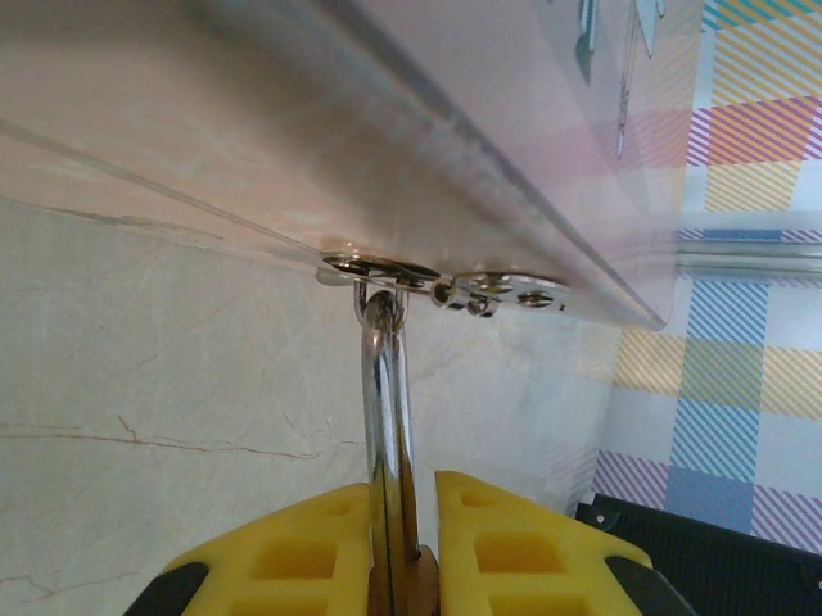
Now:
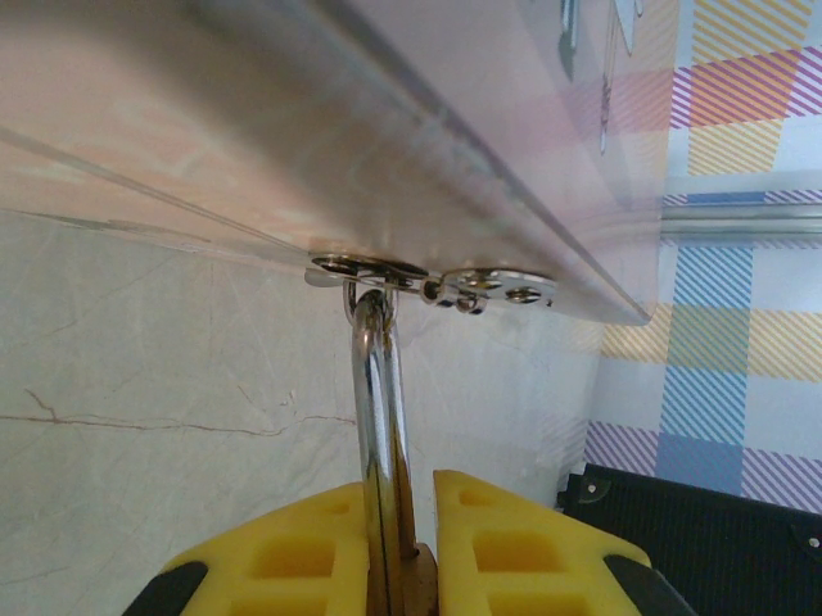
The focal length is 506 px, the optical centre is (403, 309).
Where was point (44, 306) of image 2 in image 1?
[134, 342]
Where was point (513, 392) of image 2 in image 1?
[526, 420]
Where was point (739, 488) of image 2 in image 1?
[749, 526]
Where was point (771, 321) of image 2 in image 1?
[785, 359]
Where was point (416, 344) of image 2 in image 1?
[440, 375]
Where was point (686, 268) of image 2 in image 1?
[701, 302]
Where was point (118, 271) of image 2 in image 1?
[193, 311]
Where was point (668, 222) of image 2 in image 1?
[684, 256]
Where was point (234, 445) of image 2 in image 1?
[277, 467]
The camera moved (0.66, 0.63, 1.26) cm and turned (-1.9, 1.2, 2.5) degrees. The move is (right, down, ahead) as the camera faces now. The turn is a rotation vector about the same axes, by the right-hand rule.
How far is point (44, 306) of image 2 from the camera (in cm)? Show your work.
Match in image 1: (134, 342)
Lens distortion: small
With the camera's turn undone = (134, 342) rotated by (1.9, -1.2, -2.5) degrees = (122, 338)
Shift in x = 122 − 44 = 78 px
Pixels from centre = 122 − 403 = -281 px
Depth = (focal length × move right − pixels from centre × move ahead) ÷ shift = (506 × 0.66 − (-281) × 1.26) ÷ 78 = (333.96 − (-354.06)) ÷ 78 = 688.02 ÷ 78 = 8.8 cm
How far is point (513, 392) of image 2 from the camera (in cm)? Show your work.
Match in image 1: (526, 420)
Lens distortion: small
With the camera's turn undone = (526, 420) rotated by (1.9, -1.2, -2.5) degrees = (518, 397)
Shift in x = 518 − 513 = 5 px, too small to triangulate
Depth ≈ 32.6 cm
